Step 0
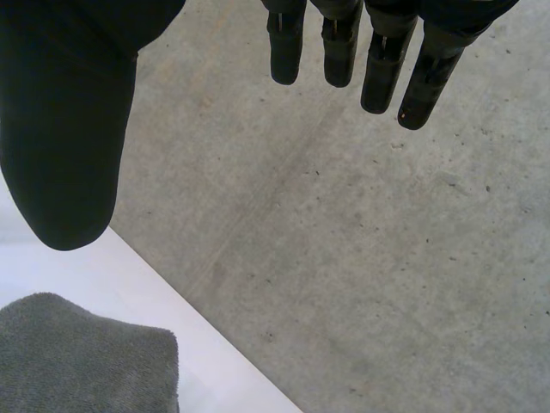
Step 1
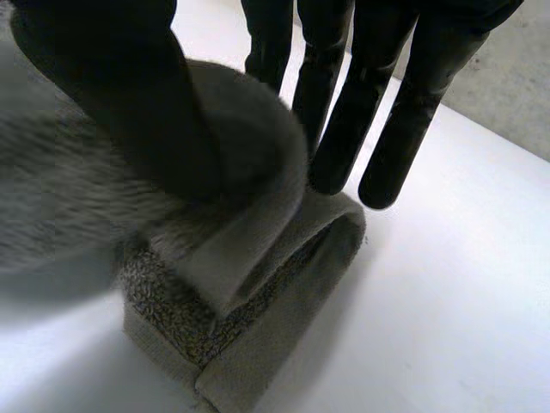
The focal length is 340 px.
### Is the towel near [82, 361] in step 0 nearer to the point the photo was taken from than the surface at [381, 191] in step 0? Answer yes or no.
Yes

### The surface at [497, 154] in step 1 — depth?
Depth: 0.474 meters.

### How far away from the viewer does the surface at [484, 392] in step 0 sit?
That's 0.635 meters.

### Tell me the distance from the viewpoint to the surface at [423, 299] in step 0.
It's roughly 0.675 meters from the lens.

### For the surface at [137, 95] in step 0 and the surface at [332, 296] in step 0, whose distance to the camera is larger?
the surface at [137, 95] in step 0

